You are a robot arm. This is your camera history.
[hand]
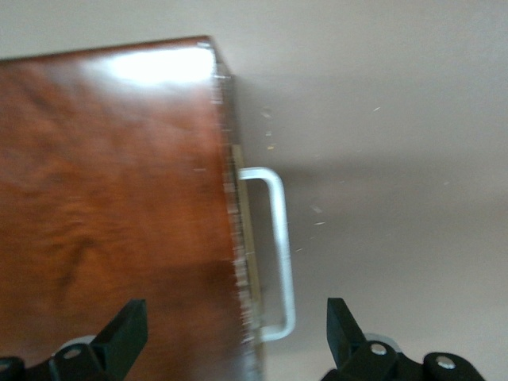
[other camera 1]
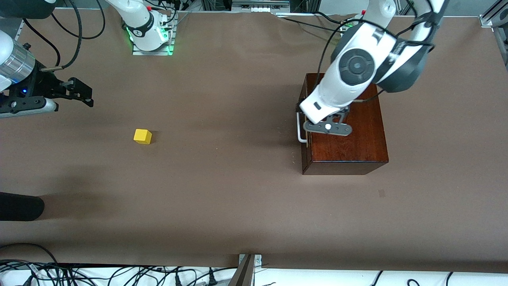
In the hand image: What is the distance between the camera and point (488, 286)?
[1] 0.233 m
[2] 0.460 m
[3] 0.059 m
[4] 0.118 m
2
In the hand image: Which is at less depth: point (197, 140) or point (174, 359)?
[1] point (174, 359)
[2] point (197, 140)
2
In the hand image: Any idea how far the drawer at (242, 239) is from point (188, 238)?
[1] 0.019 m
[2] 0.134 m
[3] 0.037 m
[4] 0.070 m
3
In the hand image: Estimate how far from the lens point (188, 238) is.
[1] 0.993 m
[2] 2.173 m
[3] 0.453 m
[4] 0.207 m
4
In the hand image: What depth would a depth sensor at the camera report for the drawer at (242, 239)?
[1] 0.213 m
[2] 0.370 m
1
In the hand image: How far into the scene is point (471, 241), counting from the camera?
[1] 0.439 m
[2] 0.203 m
1
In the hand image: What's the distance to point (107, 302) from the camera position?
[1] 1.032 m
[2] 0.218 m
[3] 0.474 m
2
